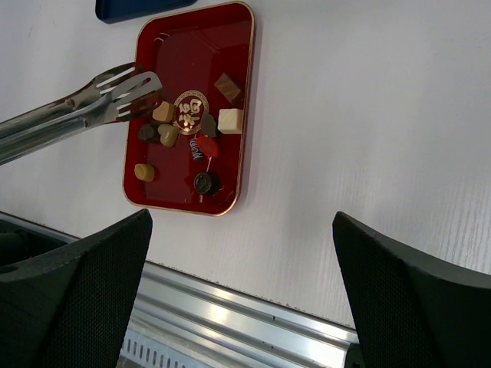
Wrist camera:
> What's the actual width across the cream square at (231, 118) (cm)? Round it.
3 cm
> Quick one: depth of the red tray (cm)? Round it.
37 cm
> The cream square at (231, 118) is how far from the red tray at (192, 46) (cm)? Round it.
12 cm
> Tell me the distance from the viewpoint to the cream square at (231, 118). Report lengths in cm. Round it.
33 cm
